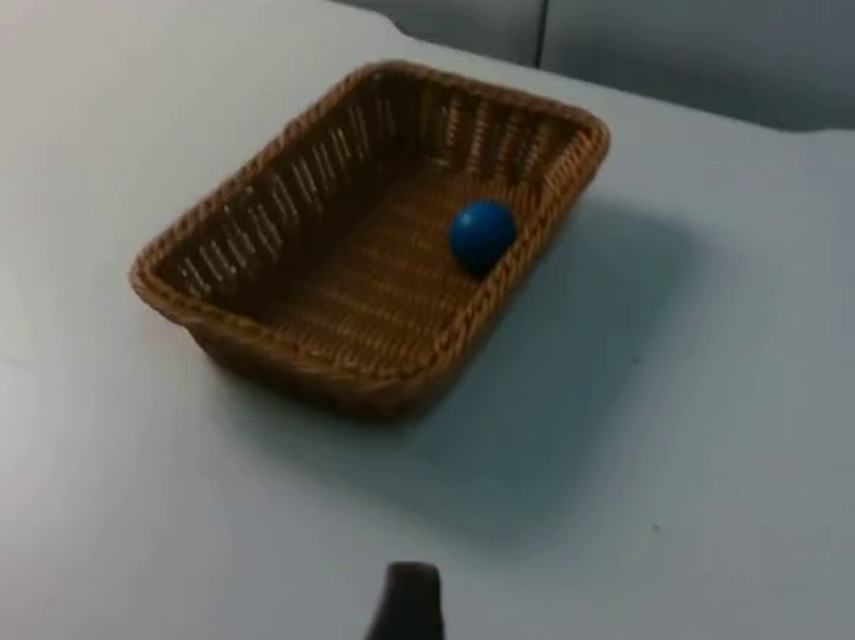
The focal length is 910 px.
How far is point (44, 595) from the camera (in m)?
0.44
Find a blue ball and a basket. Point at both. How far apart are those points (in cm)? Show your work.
Blue ball: at (485, 227), depth ≈ 56.8 cm
Basket: at (312, 275), depth ≈ 59.2 cm
Difference across the image ≈ 11.3 cm
Depth difference = 59.2 - 56.8 = 2.4 cm
Distance = sqrt(difference across the image^2 + depth difference^2) = sqrt(11.3^2 + 2.4^2) = 11.6 cm
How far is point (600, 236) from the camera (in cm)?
62.8
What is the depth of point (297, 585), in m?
0.44
